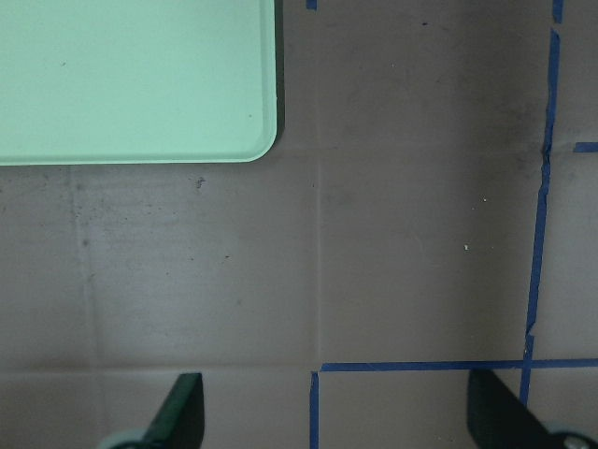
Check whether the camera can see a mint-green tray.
Yep
